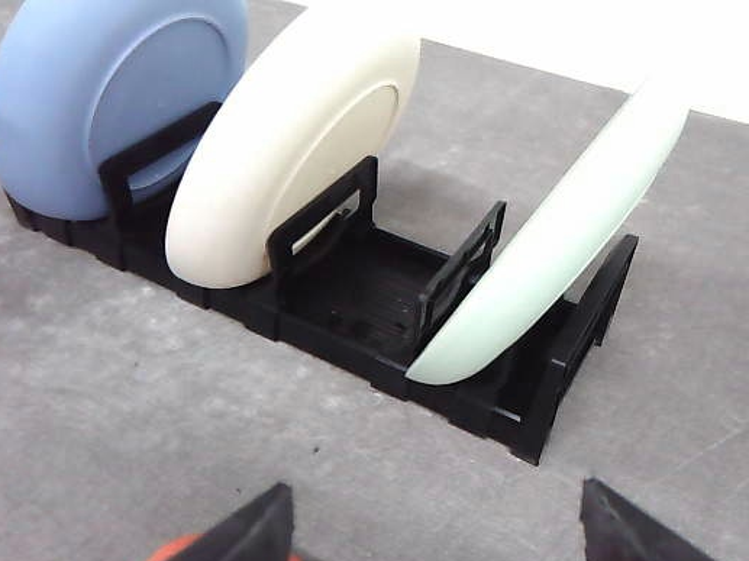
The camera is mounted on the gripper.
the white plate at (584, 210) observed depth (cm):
24.1
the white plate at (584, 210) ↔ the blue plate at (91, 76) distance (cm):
26.8
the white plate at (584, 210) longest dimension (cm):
15.2
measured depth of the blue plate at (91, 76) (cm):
34.0
